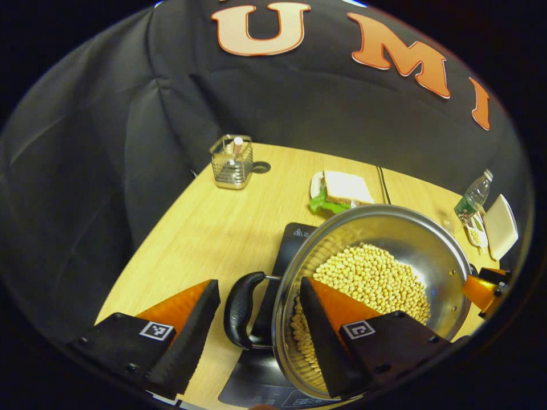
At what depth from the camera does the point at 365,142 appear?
48.4 cm

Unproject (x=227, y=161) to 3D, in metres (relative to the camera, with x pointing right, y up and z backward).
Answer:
(-0.094, 0.102, -0.355)

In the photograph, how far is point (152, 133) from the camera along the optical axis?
553mm

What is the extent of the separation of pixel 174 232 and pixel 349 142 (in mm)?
546

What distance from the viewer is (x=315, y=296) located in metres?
0.111

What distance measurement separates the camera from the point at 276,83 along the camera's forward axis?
40.3 cm

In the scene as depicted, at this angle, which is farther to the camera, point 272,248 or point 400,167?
point 400,167

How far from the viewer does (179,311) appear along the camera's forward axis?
0.270 ft

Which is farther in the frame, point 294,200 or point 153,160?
point 153,160

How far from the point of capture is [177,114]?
1.812 ft

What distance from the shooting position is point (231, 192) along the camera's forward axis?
15.48 inches

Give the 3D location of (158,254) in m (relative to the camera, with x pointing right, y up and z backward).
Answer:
(-0.203, -0.101, -0.265)

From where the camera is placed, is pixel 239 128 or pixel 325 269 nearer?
pixel 325 269

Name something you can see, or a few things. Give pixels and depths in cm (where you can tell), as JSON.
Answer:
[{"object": "wire utensil holder", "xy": [232, 162]}, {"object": "plate", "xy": [317, 187], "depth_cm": 40.0}, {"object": "black induction cooktop", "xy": [293, 242]}, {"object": "steel pot", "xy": [393, 227]}]

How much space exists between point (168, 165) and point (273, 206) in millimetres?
576

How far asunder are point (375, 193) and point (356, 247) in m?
0.265

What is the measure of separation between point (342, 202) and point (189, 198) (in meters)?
0.324

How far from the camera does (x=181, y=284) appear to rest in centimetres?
23.0
